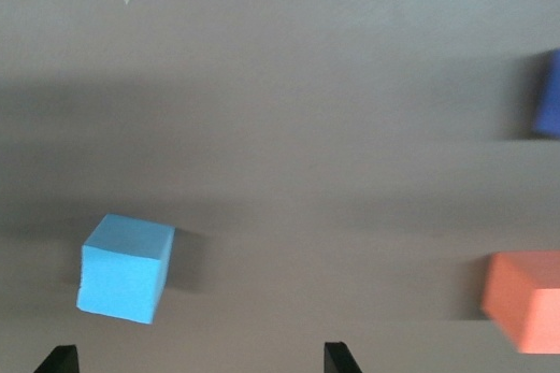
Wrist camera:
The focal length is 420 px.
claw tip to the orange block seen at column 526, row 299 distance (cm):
29
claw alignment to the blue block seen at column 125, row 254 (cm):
7 left and 0 up
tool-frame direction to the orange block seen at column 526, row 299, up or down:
down
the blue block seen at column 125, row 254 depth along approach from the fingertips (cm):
15
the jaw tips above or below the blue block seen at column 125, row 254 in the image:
below
